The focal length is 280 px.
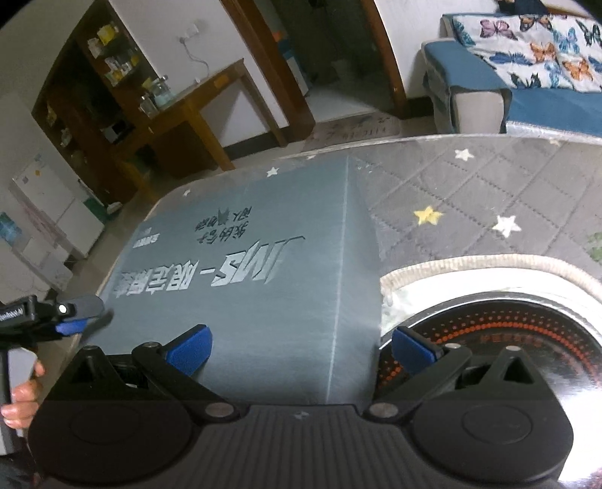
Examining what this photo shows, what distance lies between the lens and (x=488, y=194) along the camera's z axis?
0.21 meters

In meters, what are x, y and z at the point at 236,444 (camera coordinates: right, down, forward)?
(-0.012, 0.036, 0.045)

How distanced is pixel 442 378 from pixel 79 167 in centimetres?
413.0

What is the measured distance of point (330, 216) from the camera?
6.70 inches

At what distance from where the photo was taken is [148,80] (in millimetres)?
1720

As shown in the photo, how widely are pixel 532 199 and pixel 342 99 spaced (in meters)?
2.50

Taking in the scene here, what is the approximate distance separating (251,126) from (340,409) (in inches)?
86.98

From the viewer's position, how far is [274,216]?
197 millimetres

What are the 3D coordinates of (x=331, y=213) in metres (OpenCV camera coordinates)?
(0.019, -0.029, 0.172)

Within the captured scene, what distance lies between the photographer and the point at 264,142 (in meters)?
2.06

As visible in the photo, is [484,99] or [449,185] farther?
[484,99]

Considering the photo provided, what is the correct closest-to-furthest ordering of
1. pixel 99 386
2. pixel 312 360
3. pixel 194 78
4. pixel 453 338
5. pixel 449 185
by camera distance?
pixel 99 386, pixel 312 360, pixel 453 338, pixel 449 185, pixel 194 78

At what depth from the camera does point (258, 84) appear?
1663mm

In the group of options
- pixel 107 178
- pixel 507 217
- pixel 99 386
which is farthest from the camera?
pixel 107 178

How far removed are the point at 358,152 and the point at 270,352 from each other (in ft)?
0.95

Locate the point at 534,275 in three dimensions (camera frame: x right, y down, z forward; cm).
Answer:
(17.2, 1.2, 15.2)

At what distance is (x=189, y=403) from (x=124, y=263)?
0.899ft

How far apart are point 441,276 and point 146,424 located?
0.659 ft

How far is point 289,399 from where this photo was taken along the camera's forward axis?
108 mm

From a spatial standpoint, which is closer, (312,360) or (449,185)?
(312,360)

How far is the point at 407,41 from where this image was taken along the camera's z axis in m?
1.19

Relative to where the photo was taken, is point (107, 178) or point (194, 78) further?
point (107, 178)

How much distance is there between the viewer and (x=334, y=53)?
243.2 cm
